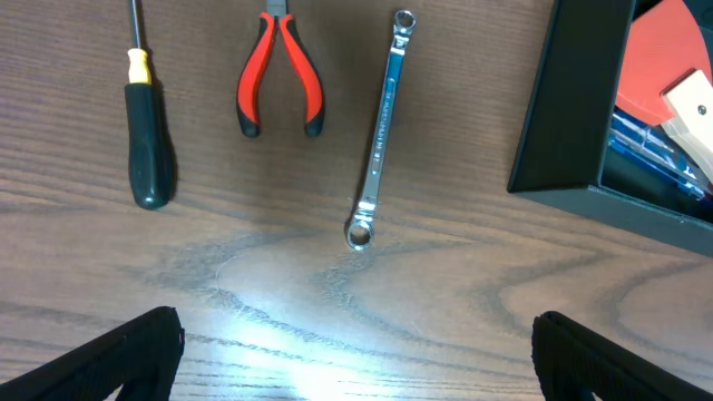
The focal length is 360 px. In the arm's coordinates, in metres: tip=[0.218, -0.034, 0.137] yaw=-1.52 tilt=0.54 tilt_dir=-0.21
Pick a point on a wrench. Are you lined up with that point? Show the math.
Wrench: at (360, 228)
Going straight down, the gripper lands at: (323, 266)
Gap right in the image ≈ 0.024 m
Gap up in the image ≈ 0.025 m
Image right, in the arm's axes = (cos(yaw), sin(yaw)) = (cos(-1.52), sin(-1.52)) = (0.051, -0.999)
Image up, in the arm's axes = (-sin(yaw), cos(yaw)) = (0.999, 0.051)
Move = gap right × image right + gap up × image up = 0.024 × (0.051, -0.999) + 0.025 × (0.999, 0.051) = (0.026, -0.023) m
Goal = tip + move = (0.218, -0.034) + (0.026, -0.023) = (0.244, -0.057) m
Distance to move = √(0.026² + (-0.023)²) = 0.035 m
Lined up (within 0.02 m)? 0.035 ≥ 0.02, so no
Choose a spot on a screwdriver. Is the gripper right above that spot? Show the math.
Screwdriver: at (152, 172)
Going straight down, the gripper lands at: (323, 266)
Gap right in the image ≈ -0.102 m
Gap up in the image ≈ 0.057 m
Image right, in the arm's axes = (cos(yaw), sin(yaw)) = (cos(-1.52), sin(-1.52)) = (0.051, -0.999)
Image up, in the arm's axes = (-sin(yaw), cos(yaw)) = (0.999, 0.051)
Move = gap right × image right + gap up × image up = -0.102 × (0.051, -0.999) + 0.057 × (0.999, 0.051) = (0.052, 0.105) m
Goal = tip + move = (0.218, -0.034) + (0.052, 0.105) = (0.270, 0.071) m
Distance to move = √(0.052² + 0.105²) = 0.117 m
Lined up (within 0.02 m)? 0.117 ≥ 0.02, so no
